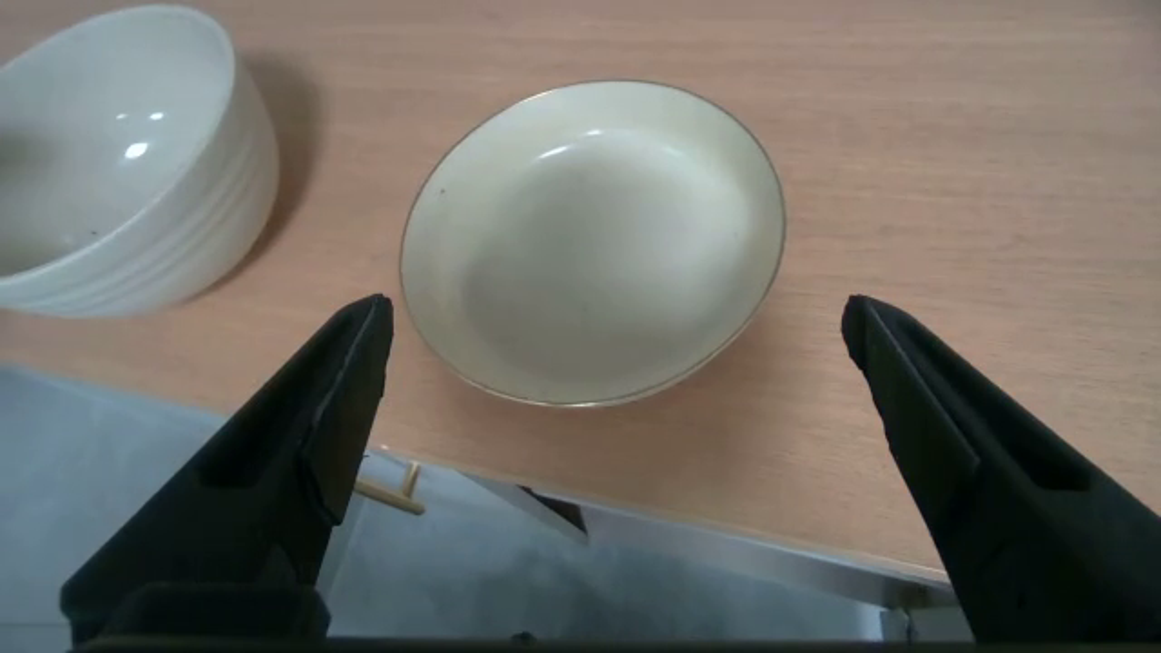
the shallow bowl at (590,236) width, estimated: 14.7 cm.
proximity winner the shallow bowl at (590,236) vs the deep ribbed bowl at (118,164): The shallow bowl.
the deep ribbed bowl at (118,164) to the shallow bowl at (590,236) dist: 23.8 cm.
